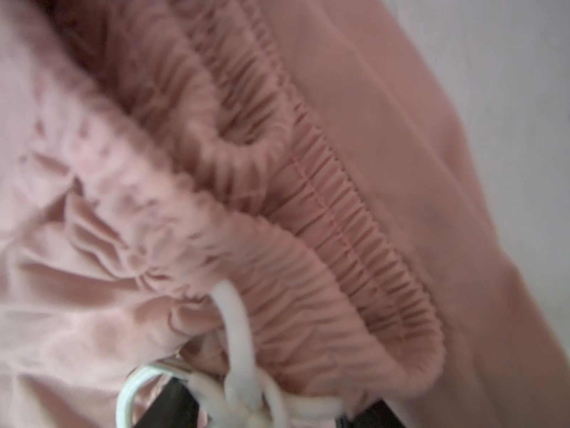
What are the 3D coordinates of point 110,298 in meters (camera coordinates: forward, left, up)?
(0.074, 0.058, -0.026)

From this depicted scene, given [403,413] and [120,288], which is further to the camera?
[403,413]

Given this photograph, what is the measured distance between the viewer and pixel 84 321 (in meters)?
0.077

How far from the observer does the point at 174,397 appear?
0.064m

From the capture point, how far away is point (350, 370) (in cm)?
7.0

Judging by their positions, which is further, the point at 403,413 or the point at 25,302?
the point at 403,413

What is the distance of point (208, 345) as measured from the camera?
0.072 meters

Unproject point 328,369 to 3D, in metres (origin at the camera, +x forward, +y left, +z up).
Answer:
(0.070, -0.013, -0.043)

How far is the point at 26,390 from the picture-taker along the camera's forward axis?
3.64 inches

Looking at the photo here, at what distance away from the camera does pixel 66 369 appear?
0.271 feet

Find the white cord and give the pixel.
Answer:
(238, 334)

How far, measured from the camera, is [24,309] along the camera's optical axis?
72mm

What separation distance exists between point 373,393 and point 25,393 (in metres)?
0.143

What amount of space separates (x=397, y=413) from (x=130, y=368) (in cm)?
10.5

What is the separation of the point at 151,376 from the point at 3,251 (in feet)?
0.198

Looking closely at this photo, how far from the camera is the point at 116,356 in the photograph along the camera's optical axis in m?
0.078
